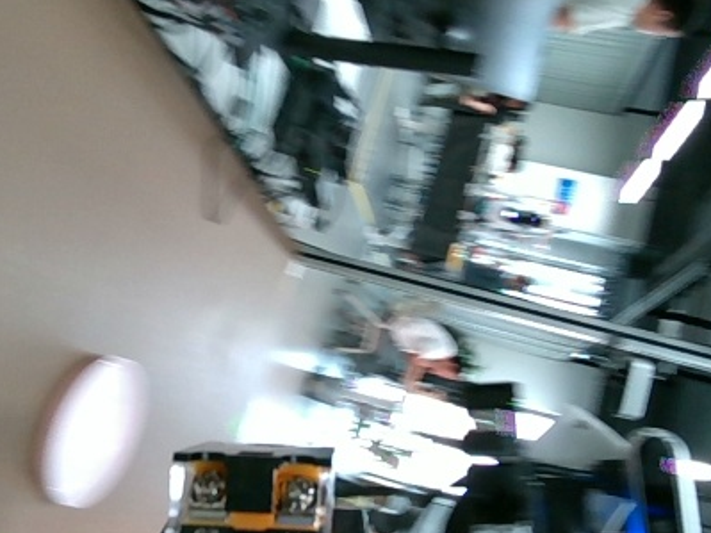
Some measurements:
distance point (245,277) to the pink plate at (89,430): 511 mm
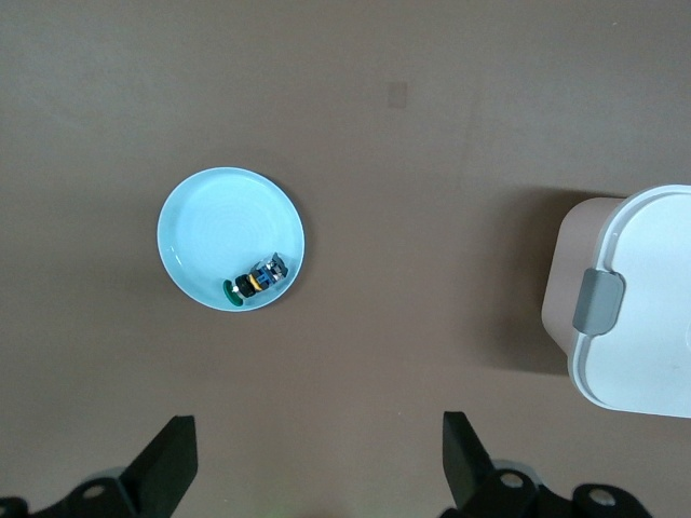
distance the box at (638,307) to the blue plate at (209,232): 493 mm
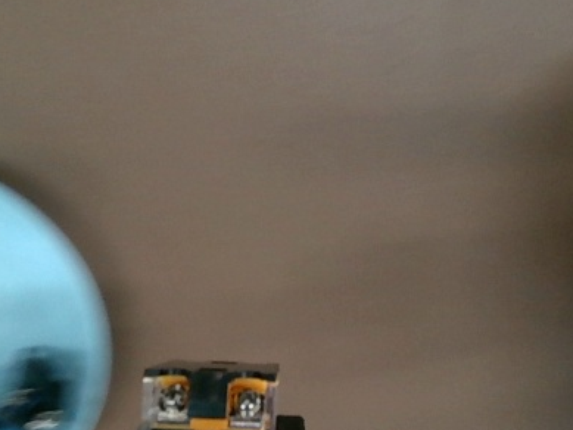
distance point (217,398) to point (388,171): 200 mm
